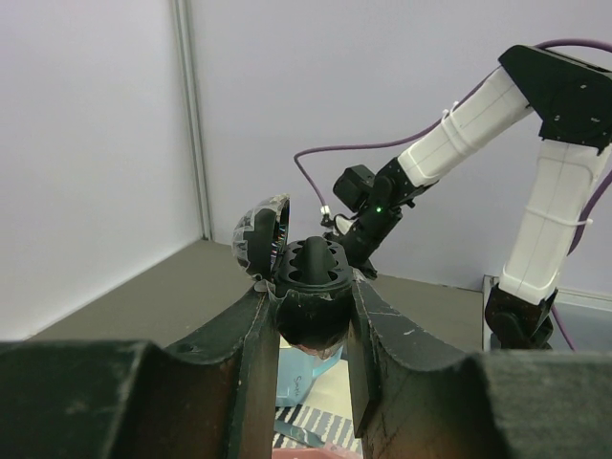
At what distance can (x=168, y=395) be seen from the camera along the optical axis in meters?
0.042

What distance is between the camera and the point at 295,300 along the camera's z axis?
0.104 meters

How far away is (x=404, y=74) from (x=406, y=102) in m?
0.054

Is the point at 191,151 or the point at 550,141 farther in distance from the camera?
the point at 191,151

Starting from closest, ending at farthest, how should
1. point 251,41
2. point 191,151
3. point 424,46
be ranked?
point 424,46
point 251,41
point 191,151

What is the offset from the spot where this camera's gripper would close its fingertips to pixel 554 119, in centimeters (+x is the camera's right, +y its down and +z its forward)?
(24.5, -13.1, 22.5)

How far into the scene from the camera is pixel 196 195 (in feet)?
3.355

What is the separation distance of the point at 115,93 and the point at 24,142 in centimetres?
20.6

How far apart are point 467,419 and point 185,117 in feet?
3.323

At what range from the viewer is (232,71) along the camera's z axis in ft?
2.858

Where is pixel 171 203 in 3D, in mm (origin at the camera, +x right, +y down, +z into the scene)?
(-352, -68, 942)

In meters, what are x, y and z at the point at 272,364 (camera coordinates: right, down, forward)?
(-0.011, 0.039, 0.107)

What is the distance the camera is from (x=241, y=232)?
0.108m

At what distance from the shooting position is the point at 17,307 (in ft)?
2.093

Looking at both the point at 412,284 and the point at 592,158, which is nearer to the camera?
the point at 592,158

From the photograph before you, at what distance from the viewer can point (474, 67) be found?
26.83 inches

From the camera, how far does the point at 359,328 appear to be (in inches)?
3.48

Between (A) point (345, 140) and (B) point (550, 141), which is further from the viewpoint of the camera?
(A) point (345, 140)

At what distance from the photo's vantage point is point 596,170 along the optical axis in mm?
374

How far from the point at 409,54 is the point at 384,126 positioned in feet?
0.473

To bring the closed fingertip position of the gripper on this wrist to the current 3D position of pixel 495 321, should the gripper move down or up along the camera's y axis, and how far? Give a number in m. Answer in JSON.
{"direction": "down", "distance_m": 0.101}

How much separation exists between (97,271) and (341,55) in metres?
0.675

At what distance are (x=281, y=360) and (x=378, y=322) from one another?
15.13 inches

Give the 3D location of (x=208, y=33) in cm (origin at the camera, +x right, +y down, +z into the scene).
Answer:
(-23.7, -45.6, 86.1)

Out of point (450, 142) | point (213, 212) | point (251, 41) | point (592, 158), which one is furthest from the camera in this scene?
point (213, 212)

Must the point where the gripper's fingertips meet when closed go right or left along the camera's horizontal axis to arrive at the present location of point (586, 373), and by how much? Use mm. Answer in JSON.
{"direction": "right", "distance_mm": 24}

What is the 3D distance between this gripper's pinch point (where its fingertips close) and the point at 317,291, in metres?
0.041
